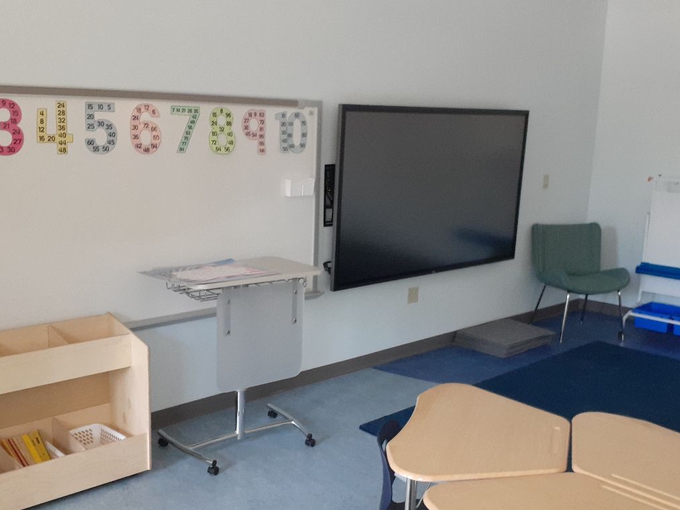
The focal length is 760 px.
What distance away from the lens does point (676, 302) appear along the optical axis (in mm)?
6325

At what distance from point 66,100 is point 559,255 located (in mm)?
4201

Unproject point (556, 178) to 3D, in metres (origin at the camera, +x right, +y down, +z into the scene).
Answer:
(1.80, -0.63, 6.32)

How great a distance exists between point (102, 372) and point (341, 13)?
2394 millimetres

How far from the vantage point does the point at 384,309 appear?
5.09 metres

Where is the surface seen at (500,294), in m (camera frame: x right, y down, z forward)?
(1.28, 0.32, 6.04)

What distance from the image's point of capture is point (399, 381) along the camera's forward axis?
15.8ft

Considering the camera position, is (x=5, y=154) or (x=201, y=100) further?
(x=201, y=100)

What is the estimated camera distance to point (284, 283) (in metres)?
3.92

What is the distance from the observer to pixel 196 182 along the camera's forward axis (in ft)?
12.7

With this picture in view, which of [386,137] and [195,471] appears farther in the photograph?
[386,137]

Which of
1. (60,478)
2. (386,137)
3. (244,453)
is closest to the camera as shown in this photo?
(60,478)

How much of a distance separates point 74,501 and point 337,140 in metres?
2.40

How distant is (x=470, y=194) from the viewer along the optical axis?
5319 millimetres

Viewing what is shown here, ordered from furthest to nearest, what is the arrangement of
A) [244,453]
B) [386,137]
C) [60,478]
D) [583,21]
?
1. [583,21]
2. [386,137]
3. [244,453]
4. [60,478]

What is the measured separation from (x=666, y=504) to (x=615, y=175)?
16.5 ft

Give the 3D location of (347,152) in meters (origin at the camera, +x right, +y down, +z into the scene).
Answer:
(0.05, -0.60, 4.44)

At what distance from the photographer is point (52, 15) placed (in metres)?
3.27

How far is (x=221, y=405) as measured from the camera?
4250 mm

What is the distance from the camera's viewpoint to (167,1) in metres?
3.62

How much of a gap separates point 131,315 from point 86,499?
2.96 ft

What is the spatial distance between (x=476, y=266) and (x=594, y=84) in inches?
82.7

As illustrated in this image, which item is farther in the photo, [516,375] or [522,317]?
[522,317]
